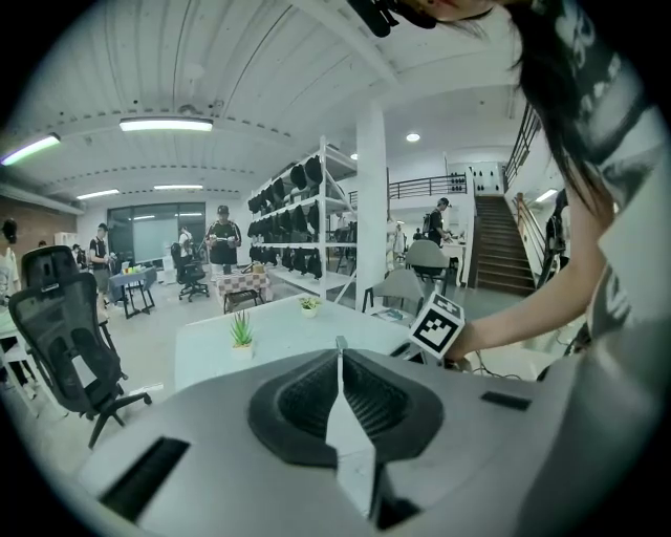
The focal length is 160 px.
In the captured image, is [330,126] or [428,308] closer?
[428,308]

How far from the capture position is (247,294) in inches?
85.06

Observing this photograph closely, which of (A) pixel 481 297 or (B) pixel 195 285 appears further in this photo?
(B) pixel 195 285

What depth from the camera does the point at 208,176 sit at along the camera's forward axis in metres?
3.174

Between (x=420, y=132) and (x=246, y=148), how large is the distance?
5339 mm

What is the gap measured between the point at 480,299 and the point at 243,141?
16.118 ft

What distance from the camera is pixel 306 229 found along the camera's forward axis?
5.141 feet

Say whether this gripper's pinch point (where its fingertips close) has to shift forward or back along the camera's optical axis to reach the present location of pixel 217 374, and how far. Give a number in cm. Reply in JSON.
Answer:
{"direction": "forward", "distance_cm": 17.4}

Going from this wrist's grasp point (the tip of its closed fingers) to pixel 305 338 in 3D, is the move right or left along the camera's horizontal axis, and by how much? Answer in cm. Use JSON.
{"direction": "left", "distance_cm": 10.7}

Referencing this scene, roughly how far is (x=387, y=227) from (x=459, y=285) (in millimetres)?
2085

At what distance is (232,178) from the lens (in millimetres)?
3627

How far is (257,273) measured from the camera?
202.8 cm

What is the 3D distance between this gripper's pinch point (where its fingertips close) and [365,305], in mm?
1351

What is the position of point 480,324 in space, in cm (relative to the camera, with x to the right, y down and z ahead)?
(23.5, 8.8, 19.9)

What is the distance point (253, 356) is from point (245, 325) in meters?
0.091

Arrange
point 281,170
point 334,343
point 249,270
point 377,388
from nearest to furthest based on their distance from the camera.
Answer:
point 377,388
point 334,343
point 249,270
point 281,170

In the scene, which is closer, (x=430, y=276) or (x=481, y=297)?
(x=430, y=276)

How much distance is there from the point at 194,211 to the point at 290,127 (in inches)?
165.97

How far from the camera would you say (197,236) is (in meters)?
4.035

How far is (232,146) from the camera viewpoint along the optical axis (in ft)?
7.449

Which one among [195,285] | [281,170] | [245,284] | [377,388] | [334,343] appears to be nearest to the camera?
[377,388]

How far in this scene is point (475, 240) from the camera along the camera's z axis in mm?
2308

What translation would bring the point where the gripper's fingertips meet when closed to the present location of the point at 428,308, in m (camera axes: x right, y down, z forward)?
(0.129, 0.004, 0.105)

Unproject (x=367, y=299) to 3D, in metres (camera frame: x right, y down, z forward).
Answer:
(0.307, 0.289, 1.567)

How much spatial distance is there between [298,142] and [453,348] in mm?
3361

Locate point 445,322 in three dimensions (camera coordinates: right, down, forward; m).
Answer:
(0.157, 0.075, 0.198)

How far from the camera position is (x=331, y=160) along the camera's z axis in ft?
4.504
